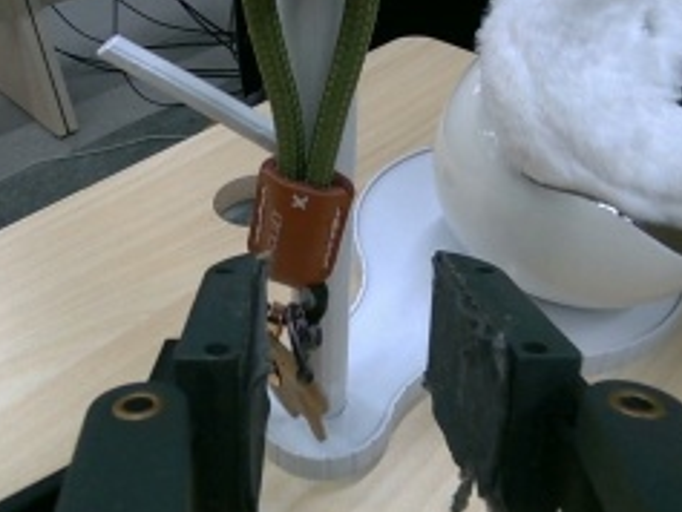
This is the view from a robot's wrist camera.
[request] closest to cam between pixel (637, 217) and the green looped strap @ (312, 44)?
[reply] The green looped strap @ (312, 44) is the nearer one.
[request] Say how far pixel (105, 15) is from the green looped strap @ (312, 44).
[reply] Estimated: 214.4 centimeters.
[request] What distance is pixel (335, 484) from the camera at?
[reply] Around 24.2 centimeters.
[request] Can you tell me which is farther away, pixel (105, 15) or pixel (634, 317)?
[reply] Pixel (105, 15), I'd say.
[request] I need to know which of pixel (395, 18) and pixel (257, 156) is farther from the camera.
[reply] Farther: pixel (395, 18)
